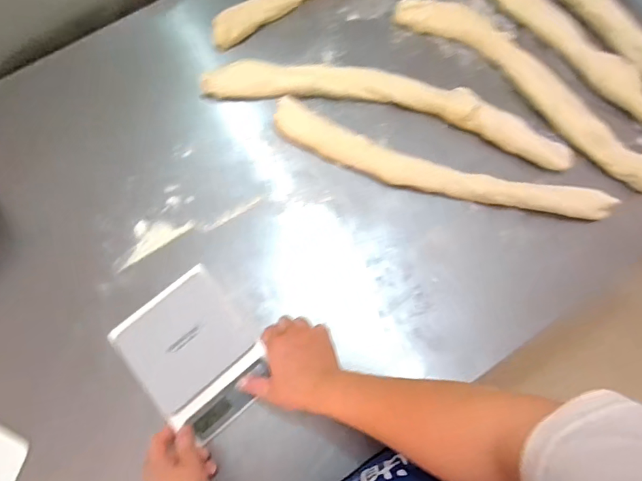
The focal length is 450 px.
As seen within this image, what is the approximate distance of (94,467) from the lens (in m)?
0.559

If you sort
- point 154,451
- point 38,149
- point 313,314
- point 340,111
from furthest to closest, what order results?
point 38,149, point 340,111, point 313,314, point 154,451

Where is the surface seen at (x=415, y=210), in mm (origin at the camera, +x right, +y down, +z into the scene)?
(136, -44, 644)

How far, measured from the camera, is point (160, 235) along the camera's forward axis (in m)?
0.640

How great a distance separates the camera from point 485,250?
654 millimetres

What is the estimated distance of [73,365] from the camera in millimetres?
592

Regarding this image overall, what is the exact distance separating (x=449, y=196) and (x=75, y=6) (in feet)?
2.236

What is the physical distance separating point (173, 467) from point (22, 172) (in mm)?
650

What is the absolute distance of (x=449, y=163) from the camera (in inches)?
28.01

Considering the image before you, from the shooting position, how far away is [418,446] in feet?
1.305

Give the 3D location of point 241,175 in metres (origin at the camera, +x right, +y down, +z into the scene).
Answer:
(-0.121, -0.099, 0.679)

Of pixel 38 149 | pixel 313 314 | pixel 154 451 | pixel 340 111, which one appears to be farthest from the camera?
pixel 38 149

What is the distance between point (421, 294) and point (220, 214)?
1.016ft

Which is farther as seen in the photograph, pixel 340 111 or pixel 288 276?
pixel 340 111

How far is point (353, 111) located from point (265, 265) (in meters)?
0.284

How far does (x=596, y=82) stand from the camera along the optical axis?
0.713 meters

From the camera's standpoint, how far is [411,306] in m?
0.617

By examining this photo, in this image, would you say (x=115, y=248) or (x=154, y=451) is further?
(x=115, y=248)

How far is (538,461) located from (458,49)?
64.2 centimetres

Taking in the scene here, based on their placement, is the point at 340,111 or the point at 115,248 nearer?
the point at 115,248

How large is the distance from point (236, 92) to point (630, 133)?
626 mm

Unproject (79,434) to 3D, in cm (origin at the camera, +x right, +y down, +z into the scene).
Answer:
(-30.6, 24.6, 56.6)

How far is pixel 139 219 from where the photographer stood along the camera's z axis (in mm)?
651
